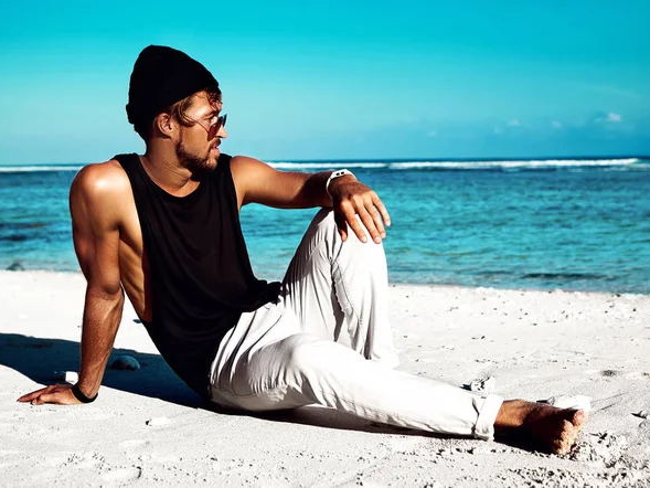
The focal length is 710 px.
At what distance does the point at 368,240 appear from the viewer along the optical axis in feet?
10.2

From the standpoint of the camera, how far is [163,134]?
10.6ft

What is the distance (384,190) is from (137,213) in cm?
2525

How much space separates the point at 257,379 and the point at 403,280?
20.5 feet

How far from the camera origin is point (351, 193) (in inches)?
120

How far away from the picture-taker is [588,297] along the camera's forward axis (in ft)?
23.4

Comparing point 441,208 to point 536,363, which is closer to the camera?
point 536,363

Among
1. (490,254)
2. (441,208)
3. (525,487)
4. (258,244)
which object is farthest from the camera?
(441,208)

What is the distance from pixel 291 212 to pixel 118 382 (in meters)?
16.1

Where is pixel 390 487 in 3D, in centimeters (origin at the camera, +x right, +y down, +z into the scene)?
(23, 85, 247)

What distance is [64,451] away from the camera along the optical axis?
2890 mm

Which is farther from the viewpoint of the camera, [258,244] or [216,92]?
[258,244]

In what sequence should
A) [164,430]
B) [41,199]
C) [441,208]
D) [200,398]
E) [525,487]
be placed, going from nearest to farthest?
[525,487] < [164,430] < [200,398] < [441,208] < [41,199]

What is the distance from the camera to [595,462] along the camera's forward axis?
2657 millimetres

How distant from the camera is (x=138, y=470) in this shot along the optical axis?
266 cm

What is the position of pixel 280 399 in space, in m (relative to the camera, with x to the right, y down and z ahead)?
(-0.19, 0.66, 3.02)

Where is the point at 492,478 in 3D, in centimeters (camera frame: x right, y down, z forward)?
(60, 83, 252)

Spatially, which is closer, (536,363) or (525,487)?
(525,487)

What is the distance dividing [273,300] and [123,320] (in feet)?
10.4

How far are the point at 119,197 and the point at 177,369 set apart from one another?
86 cm

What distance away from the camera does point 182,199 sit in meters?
3.28

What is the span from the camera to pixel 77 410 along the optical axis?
3.46 meters

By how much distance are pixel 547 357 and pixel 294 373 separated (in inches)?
91.5
